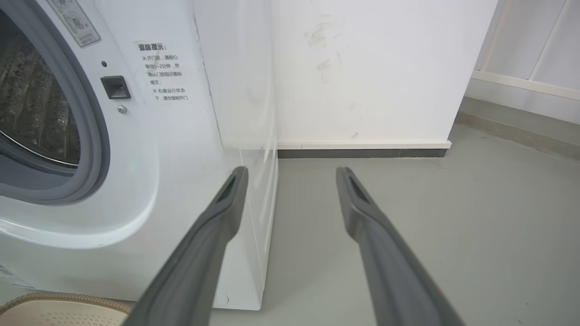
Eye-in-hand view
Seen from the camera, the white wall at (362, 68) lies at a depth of 0.75 m.
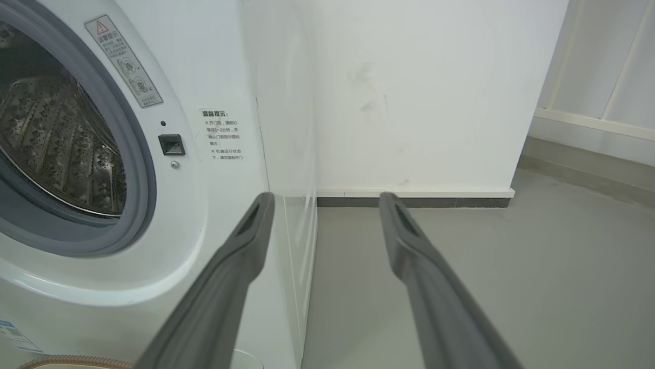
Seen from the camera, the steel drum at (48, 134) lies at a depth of 0.56 m.
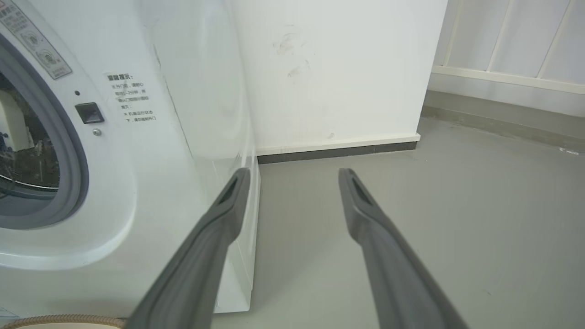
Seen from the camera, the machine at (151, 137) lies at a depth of 0.24 m.
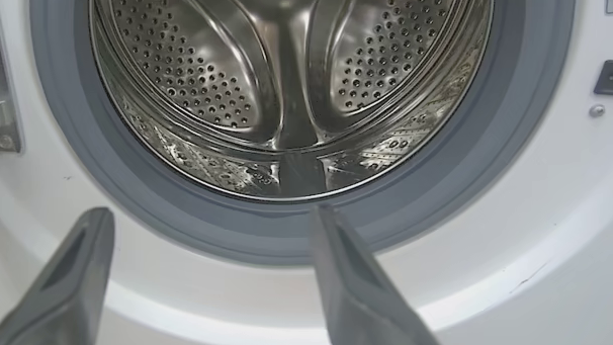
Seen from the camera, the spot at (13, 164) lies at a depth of 0.36 m.
